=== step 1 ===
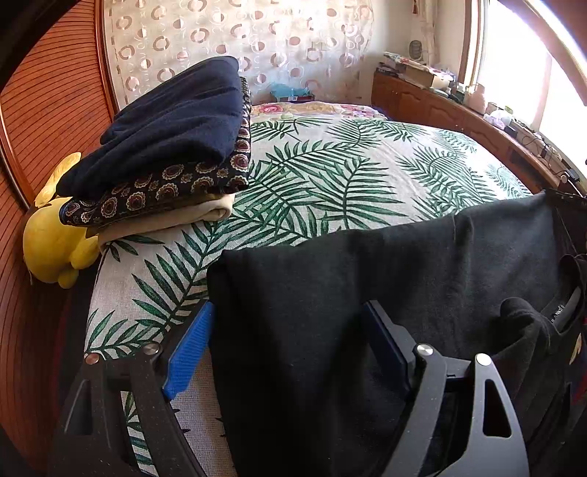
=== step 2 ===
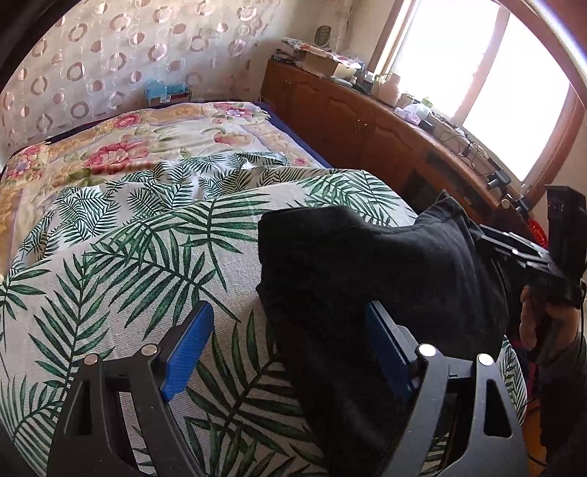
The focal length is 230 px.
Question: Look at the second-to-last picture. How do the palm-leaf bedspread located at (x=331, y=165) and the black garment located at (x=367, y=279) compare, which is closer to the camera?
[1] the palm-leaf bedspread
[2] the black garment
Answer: 2

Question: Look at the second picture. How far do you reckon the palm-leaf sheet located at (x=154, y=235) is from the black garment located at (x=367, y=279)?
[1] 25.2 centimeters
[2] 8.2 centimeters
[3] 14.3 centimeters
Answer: 3

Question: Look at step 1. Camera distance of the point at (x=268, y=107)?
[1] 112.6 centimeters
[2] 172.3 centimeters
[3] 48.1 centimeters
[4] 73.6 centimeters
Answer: 1

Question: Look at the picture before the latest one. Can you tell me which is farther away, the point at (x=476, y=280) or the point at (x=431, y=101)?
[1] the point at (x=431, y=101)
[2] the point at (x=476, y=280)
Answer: 1

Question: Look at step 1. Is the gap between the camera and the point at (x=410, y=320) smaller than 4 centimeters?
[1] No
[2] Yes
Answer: 1

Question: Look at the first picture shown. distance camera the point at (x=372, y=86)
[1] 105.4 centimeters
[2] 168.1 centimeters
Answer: 2

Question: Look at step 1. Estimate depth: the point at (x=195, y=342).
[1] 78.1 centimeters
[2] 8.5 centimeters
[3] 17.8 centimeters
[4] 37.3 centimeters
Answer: 2

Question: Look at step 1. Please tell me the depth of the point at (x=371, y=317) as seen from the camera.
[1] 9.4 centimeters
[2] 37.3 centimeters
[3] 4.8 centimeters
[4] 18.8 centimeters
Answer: 1

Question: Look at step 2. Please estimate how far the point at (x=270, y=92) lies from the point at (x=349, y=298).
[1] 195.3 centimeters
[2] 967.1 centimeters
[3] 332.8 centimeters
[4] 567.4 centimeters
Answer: 1

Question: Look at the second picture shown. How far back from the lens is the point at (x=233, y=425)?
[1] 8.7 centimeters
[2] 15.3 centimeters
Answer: 1

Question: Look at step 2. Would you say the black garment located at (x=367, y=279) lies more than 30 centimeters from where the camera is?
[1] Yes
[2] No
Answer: 2

